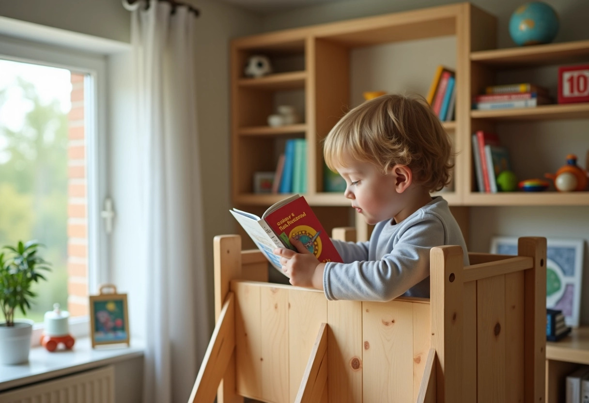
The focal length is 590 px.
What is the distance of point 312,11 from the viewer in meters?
3.12

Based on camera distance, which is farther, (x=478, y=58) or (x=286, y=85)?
(x=286, y=85)

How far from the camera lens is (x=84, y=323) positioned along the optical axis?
259cm

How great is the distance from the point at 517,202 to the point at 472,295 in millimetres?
1299

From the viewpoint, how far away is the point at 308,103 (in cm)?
279

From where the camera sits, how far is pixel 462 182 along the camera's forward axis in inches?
95.5

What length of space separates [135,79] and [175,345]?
1.16m

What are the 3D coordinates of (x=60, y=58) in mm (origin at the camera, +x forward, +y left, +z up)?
(2521, 997, 611)

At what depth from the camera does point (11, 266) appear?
229 cm

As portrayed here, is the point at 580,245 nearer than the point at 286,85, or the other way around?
the point at 580,245

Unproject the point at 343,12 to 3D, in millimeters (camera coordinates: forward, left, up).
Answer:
(3016, -251, 965)

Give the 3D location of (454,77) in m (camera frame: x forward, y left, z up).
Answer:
(2.54, -0.69, 0.53)

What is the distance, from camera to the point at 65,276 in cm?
259

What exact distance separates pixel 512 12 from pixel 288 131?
1142 mm

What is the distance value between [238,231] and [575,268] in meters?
1.60

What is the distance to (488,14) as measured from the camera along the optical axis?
2.55 metres

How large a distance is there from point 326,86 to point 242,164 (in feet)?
1.96

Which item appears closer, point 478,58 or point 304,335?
point 304,335

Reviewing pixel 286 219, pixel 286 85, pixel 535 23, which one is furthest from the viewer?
pixel 286 85

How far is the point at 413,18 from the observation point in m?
2.51

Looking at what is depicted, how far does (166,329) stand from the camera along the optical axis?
8.04 ft

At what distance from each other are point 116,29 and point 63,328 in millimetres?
1252

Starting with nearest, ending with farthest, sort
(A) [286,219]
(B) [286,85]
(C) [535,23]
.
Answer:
1. (A) [286,219]
2. (C) [535,23]
3. (B) [286,85]
